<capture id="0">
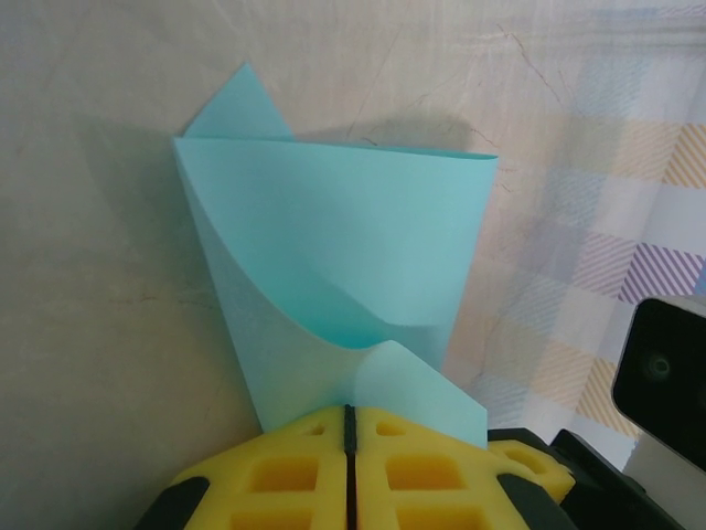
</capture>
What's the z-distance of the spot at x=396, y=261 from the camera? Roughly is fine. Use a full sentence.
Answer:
Measured from the camera, the spot at x=396, y=261 is 0.09m away.
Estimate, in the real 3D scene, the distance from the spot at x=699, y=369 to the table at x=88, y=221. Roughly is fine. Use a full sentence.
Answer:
The distance of the spot at x=699, y=369 from the table at x=88, y=221 is about 0.15m.
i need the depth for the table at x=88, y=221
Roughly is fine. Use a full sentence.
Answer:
The table at x=88, y=221 lies at roughly 0.05m from the camera.
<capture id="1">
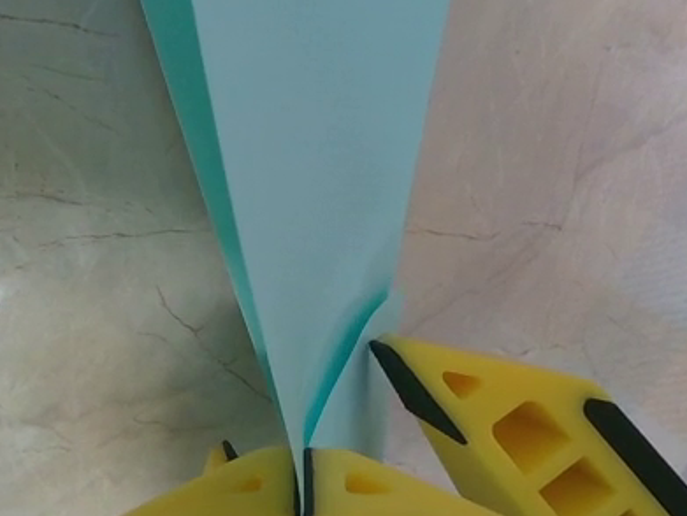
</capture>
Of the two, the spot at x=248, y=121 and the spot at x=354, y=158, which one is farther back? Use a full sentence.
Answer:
Measured from the camera, the farther of the spot at x=248, y=121 and the spot at x=354, y=158 is the spot at x=354, y=158.
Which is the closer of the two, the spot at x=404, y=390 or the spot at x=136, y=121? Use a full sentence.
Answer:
Looking at the spot at x=404, y=390 and the spot at x=136, y=121, what sits nearer the lens is the spot at x=136, y=121.
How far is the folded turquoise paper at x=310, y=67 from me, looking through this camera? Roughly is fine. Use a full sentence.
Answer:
The distance from the camera to the folded turquoise paper at x=310, y=67 is 0.12m.
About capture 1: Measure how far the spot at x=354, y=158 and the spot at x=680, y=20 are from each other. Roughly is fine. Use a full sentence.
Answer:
The segment joining the spot at x=354, y=158 and the spot at x=680, y=20 has a length of 0.13m.
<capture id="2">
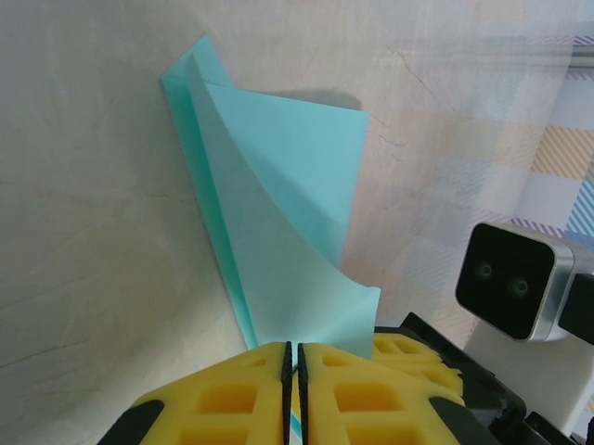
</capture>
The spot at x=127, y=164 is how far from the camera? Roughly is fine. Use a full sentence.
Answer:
Measured from the camera, the spot at x=127, y=164 is 0.07m away.
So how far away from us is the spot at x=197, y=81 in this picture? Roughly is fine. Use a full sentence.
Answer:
The spot at x=197, y=81 sits 0.08m from the camera.
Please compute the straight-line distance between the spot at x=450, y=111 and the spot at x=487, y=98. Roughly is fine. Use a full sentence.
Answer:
As the crow flies, the spot at x=450, y=111 to the spot at x=487, y=98 is 0.08m.
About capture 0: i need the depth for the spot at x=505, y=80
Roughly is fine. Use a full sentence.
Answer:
Seen from the camera, the spot at x=505, y=80 lies at a depth of 0.12m.
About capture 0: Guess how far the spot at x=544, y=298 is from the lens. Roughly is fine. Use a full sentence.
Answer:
Measured from the camera, the spot at x=544, y=298 is 0.23m away.
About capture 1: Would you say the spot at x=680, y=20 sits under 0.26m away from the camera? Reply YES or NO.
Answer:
YES
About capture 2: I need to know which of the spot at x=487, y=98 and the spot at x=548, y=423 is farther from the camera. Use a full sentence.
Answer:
Between the spot at x=487, y=98 and the spot at x=548, y=423, the greater distance from the camera belongs to the spot at x=487, y=98.
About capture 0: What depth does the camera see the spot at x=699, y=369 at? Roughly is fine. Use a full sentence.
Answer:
From where the picture was taken, the spot at x=699, y=369 is about 0.12m away.
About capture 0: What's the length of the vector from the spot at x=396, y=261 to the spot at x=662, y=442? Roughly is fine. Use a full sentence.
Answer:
The direct distance between the spot at x=396, y=261 and the spot at x=662, y=442 works out to 0.11m.
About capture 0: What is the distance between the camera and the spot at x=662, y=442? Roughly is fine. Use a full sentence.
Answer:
The spot at x=662, y=442 sits 0.13m from the camera.
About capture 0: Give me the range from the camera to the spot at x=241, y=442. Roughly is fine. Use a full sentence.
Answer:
The range from the camera to the spot at x=241, y=442 is 0.08m.
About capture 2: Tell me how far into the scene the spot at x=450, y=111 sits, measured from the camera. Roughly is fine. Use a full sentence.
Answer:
The spot at x=450, y=111 sits 0.21m from the camera.
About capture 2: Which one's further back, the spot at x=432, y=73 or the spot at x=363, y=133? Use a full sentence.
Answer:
Comparing the spot at x=432, y=73 with the spot at x=363, y=133, the object at greater depth is the spot at x=432, y=73.
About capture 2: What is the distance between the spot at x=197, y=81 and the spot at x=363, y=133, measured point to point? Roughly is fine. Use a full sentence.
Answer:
Measured in 3D, the distance from the spot at x=197, y=81 to the spot at x=363, y=133 is 0.08m.
